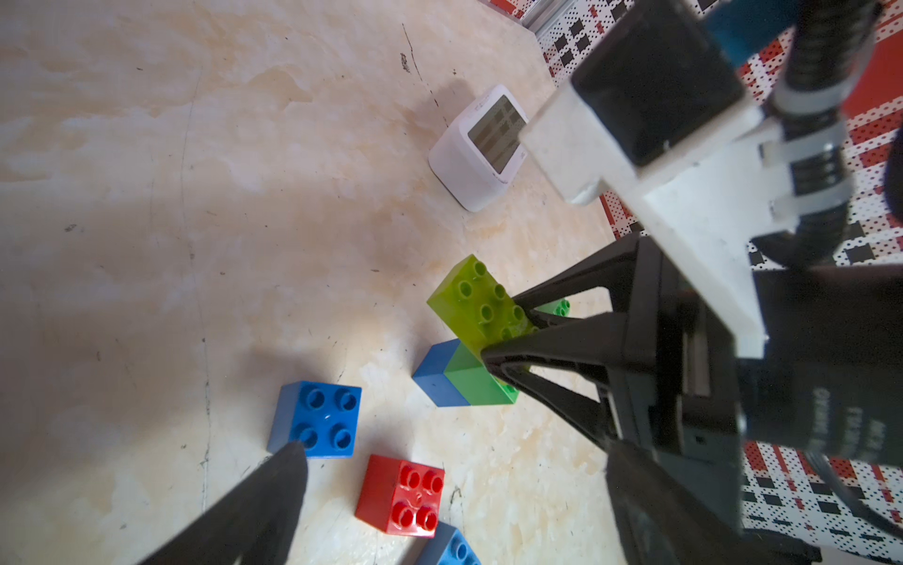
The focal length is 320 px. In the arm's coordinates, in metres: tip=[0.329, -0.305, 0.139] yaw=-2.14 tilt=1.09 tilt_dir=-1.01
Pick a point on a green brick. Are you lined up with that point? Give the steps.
Green brick: at (484, 391)
Where the gripper would land, going straight down: (344, 454)
Error right in the image ≈ 0.074 m
Error up in the image ≈ 0.032 m
Image right, in the arm's axes = (cos(yaw), sin(yaw)) = (cos(-2.14), sin(-2.14)) = (-0.539, -0.842)
Image up, in the arm's axes = (-sin(yaw), cos(yaw)) = (0.842, -0.539)
Move = error right × image right + error up × image up = 0.074 × (-0.539, -0.842) + 0.032 × (0.842, -0.539) = (-0.013, -0.080) m
New position = tip + move = (0.329, -0.305) + (-0.013, -0.080) = (0.316, -0.385) m
Distance to move = √((-0.013)² + (-0.080)²) = 0.081 m
Lined up (within 0.02 m)? 0.081 ≥ 0.02, so no
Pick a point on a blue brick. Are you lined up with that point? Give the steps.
Blue brick: at (431, 379)
Where the gripper would land, going straight down: (344, 454)
Error right in the image ≈ 0.063 m
Error up in the image ≈ 0.043 m
Image right, in the arm's axes = (cos(yaw), sin(yaw)) = (cos(-2.14), sin(-2.14)) = (-0.539, -0.842)
Image up, in the arm's axes = (-sin(yaw), cos(yaw)) = (0.842, -0.539)
Move = error right × image right + error up × image up = 0.063 × (-0.539, -0.842) + 0.043 × (0.842, -0.539) = (0.002, -0.076) m
New position = tip + move = (0.329, -0.305) + (0.002, -0.076) = (0.331, -0.381) m
Distance to move = √(0.002² + (-0.076)²) = 0.076 m
Lined up (within 0.02 m)? 0.076 ≥ 0.02, so no
